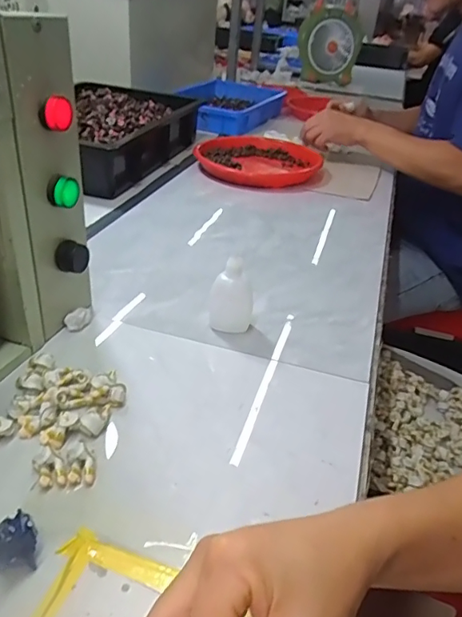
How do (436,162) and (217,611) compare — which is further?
(436,162)

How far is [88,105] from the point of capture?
1101 mm

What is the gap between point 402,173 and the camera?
1.01 meters

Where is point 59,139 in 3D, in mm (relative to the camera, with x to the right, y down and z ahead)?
(-147, -145, 423)

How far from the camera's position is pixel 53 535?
32.3 centimetres

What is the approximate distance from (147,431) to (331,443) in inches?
5.97

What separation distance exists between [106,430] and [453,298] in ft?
3.23

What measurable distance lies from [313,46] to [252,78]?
0.27 meters

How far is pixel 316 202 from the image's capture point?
867 mm

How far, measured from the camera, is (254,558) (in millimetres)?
221

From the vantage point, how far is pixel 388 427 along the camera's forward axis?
71.1 cm

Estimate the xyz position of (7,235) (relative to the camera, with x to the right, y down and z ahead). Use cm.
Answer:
(-18.2, -5.9, 40.4)

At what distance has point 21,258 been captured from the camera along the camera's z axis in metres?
0.42

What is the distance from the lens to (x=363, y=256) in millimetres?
708

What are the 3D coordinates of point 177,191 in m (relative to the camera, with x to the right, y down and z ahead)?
(-0.096, -0.207, 0.875)

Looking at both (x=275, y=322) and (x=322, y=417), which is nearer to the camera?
(x=322, y=417)

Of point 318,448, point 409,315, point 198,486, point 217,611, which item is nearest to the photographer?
point 217,611

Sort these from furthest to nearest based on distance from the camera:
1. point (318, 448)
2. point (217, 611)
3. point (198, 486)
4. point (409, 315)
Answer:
point (409, 315), point (318, 448), point (198, 486), point (217, 611)

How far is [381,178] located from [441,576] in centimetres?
88.2

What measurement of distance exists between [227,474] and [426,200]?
0.86 meters

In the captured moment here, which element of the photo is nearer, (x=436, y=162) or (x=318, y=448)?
(x=318, y=448)

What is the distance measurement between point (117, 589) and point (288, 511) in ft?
0.41

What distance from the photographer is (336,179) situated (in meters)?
1.00
